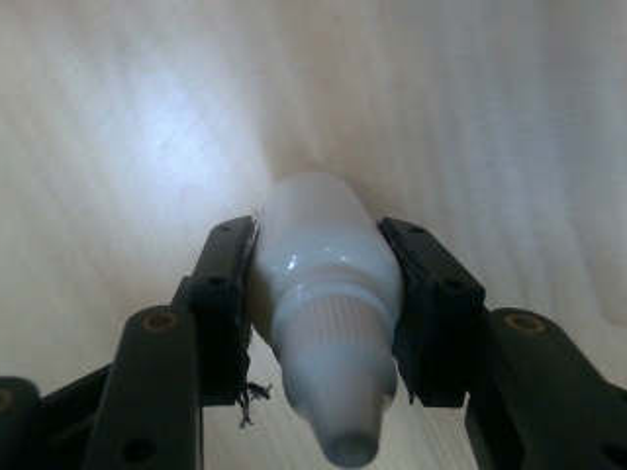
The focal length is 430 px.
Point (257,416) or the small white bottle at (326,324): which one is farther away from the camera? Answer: Point (257,416).
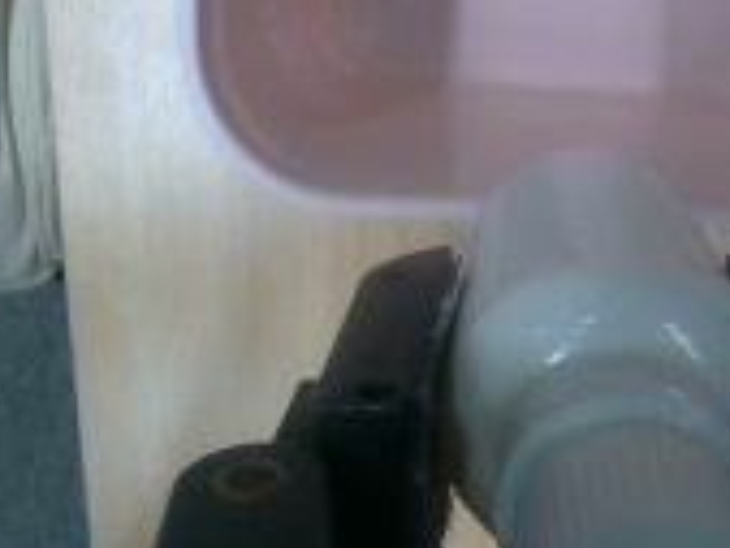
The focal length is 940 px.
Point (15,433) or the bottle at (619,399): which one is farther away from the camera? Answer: Point (15,433).
